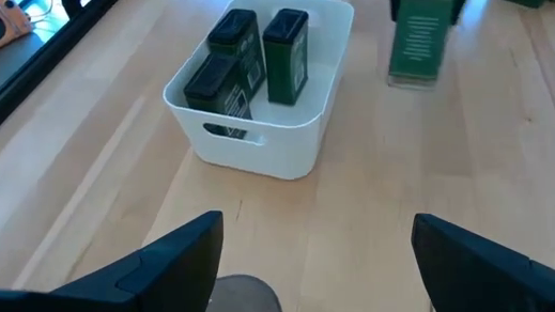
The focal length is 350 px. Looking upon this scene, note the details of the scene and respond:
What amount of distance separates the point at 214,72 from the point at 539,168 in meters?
0.312

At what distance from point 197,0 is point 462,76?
0.410 m

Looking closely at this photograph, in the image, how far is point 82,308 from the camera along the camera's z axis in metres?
0.048

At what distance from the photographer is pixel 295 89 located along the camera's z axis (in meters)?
0.380

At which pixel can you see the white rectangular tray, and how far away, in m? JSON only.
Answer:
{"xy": [304, 135], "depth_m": 0.276}

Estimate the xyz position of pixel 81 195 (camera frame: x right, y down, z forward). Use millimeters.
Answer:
(-192, 39, 338)

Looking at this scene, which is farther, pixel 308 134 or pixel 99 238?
pixel 99 238

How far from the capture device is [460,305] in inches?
3.11

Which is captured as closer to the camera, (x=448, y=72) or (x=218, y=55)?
(x=218, y=55)

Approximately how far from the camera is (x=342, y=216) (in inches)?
11.93

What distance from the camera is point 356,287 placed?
263 mm

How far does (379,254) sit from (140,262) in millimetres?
243

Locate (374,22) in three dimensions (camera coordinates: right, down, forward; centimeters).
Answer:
(13.6, -18.5, 48.8)

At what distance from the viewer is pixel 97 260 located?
0.293 m

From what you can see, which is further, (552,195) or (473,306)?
(552,195)

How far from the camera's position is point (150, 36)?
508 mm

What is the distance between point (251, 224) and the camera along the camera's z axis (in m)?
0.304

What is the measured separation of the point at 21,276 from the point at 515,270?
1.160 feet
